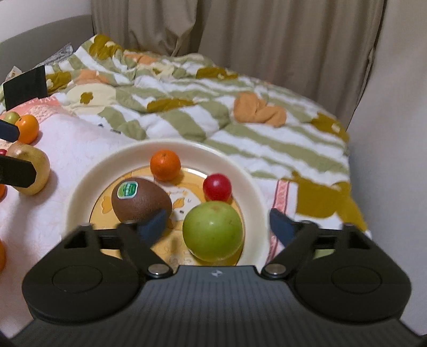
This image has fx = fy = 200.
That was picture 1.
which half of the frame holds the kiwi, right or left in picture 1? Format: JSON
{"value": "left"}

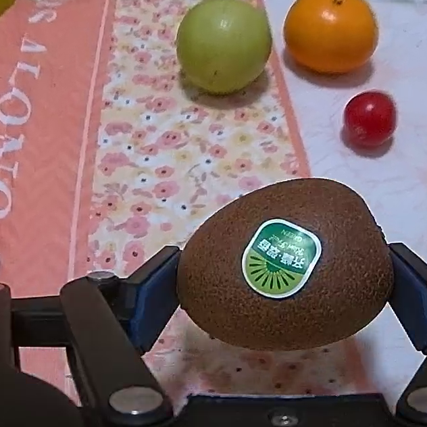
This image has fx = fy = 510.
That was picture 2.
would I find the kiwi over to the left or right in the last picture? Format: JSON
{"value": "right"}

